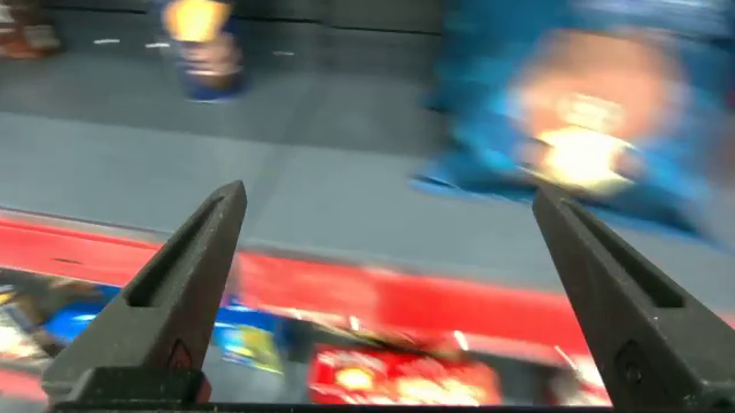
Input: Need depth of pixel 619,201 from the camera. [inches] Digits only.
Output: 11
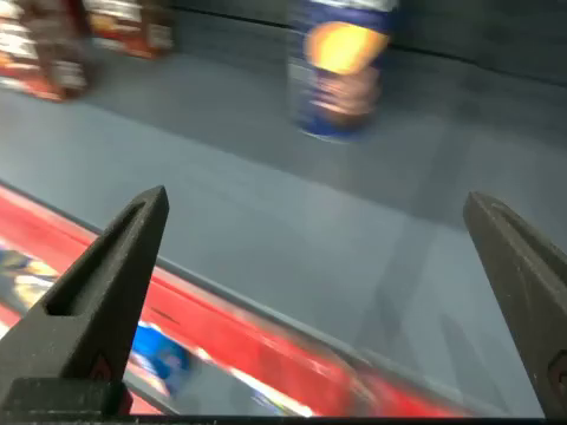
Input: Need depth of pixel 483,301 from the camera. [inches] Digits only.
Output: 10
